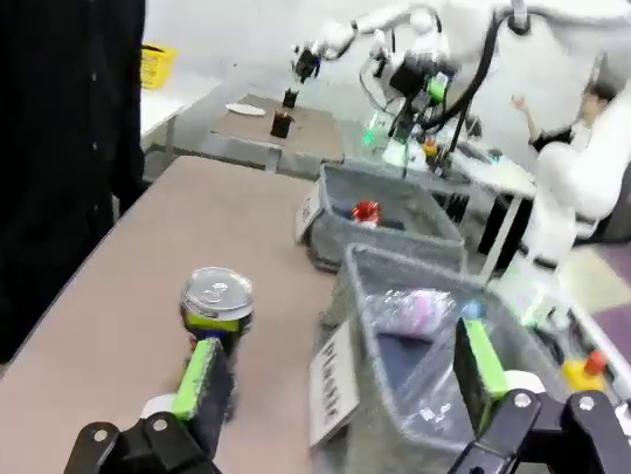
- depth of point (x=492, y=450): 78 mm
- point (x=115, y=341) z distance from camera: 395 mm
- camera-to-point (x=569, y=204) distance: 723 mm
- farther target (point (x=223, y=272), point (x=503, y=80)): point (x=503, y=80)
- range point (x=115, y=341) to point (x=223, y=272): 166 mm
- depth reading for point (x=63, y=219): 522 mm
